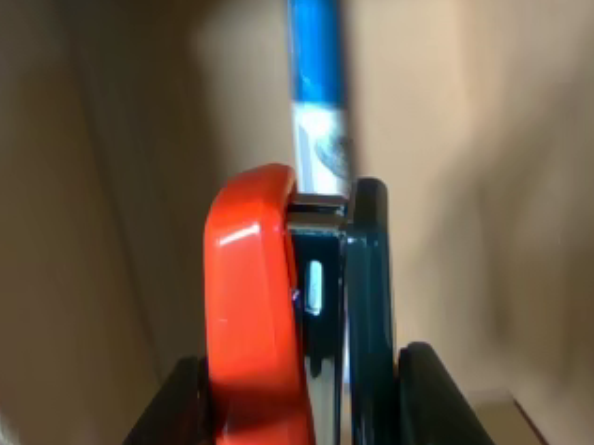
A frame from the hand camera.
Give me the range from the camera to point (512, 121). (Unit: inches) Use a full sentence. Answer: Point (512, 121) has a depth from the camera of 7.2 in.
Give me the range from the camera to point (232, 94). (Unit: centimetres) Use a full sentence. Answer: Measured from the camera, point (232, 94) is 20.3 cm away.
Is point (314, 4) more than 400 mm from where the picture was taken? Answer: no
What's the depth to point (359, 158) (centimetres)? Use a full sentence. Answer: Along the camera's viewing axis, point (359, 158) is 21.2 cm out.
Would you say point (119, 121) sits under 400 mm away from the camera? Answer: yes
